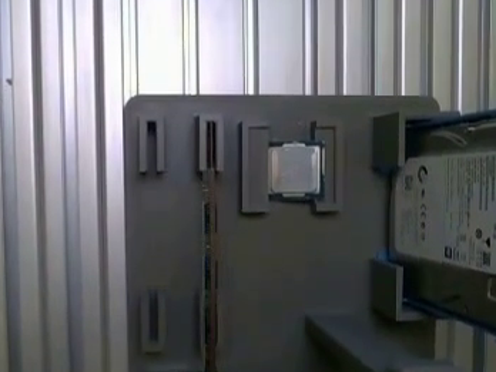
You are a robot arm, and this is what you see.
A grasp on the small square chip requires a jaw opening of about 3.4 cm.
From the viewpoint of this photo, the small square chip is 35.4 cm away.
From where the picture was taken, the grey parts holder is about 36.6 cm away.
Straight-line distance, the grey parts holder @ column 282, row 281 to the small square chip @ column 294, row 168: 7.3 cm.
